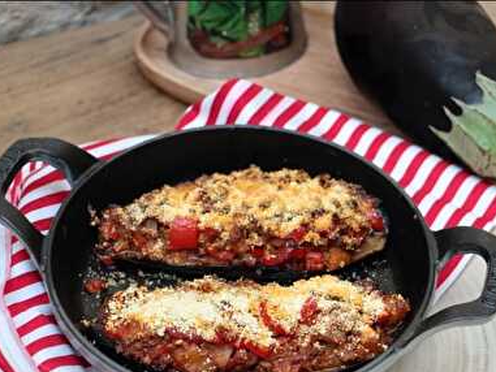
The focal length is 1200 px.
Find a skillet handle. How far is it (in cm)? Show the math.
Position in the image: (11, 168)
Opposite edges: (1, 223), (59, 139)
Size in the image = sqrt((59 - 1)^2 + (223 - 139)^2) = 102 px
Real size ≈ 5.6 cm
Distance from the camera = focal length * real size / size in the image = 1200 * 5.6 / 102 = 65.9 cm
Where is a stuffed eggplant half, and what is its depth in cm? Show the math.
Position in the image: (251, 327)
Opposite edges: (103, 329), (400, 324)
Size in the image = sqrt((400 - 103)^2 + (329 - 324)^2) = 297 px
Real size ≈ 15.5 cm
Distance from the camera = focal length * real size / size in the image = 1200 * 15.5 / 297 = 62.6 cm
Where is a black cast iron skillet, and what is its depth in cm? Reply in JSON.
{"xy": [210, 158], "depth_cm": 73.1}
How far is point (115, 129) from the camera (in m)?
0.87
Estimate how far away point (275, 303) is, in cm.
64.0
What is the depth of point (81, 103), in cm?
89.4
